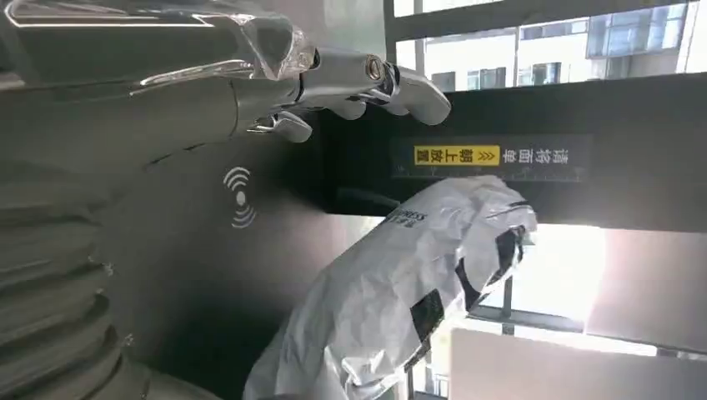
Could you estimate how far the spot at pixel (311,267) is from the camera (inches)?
Roughly 18.0 inches

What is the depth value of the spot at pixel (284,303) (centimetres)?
Roughly 40.5 centimetres

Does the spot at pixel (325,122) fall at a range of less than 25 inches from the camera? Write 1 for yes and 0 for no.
1

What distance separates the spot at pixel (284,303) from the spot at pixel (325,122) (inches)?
Roughly 8.8 inches

